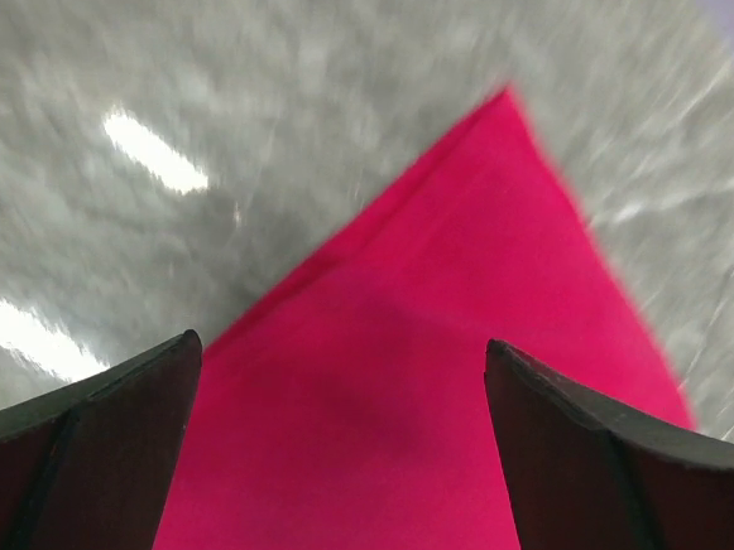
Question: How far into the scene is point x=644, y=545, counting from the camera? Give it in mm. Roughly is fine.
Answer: 65

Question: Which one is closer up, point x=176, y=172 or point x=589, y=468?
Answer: point x=589, y=468

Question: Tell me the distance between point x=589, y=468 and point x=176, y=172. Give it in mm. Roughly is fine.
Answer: 193

